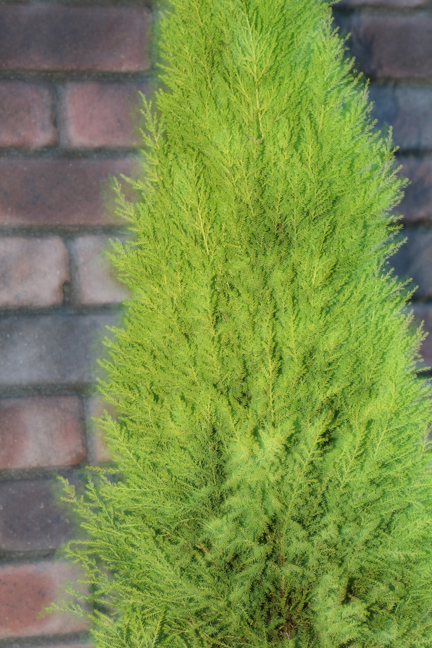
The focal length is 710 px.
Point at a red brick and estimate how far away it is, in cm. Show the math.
Position in the image: (102, 114)
Edges: (63, 116), (138, 112)
Span in pixels = √((138 − 63)² + (116 − 112)²) = 75 px
Actual span ≈ 7.3 cm
Depth = focal length × actual span ÷ span in pixels = 710 × 7.3 ÷ 75 = 69.1 cm
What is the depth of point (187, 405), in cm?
53.0
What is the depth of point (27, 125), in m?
0.68
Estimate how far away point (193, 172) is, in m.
0.52
